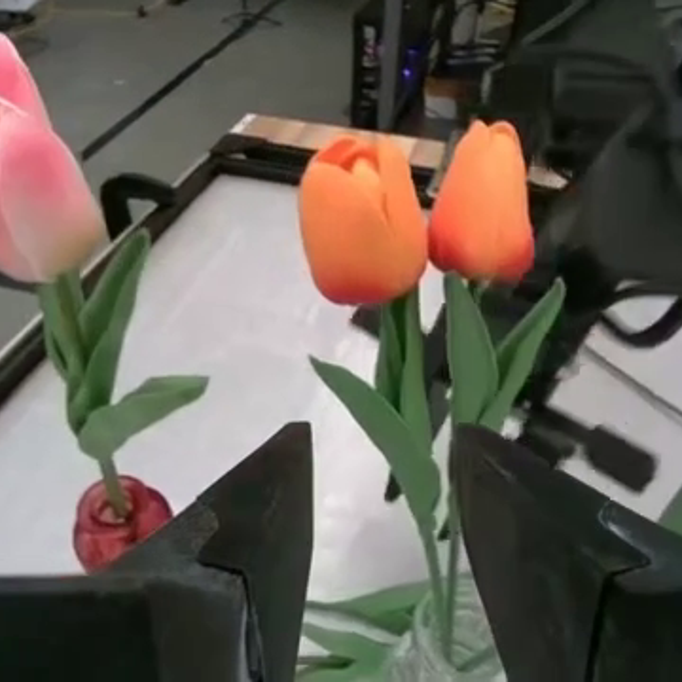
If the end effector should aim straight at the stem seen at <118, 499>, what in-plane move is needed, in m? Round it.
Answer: 0.11 m left, then 0.12 m down
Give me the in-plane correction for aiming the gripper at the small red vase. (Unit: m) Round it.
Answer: 0.12 m left, then 0.14 m down
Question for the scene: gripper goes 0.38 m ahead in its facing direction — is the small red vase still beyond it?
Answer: No
